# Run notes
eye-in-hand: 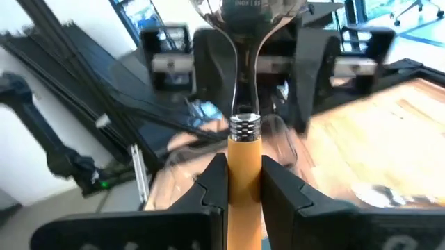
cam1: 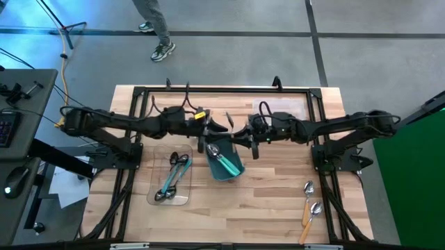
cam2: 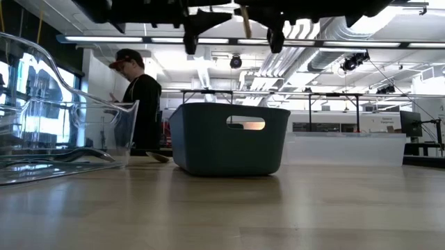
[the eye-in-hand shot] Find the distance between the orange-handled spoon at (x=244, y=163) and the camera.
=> about 0.090m
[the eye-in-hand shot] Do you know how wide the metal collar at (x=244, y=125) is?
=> about 0.013m
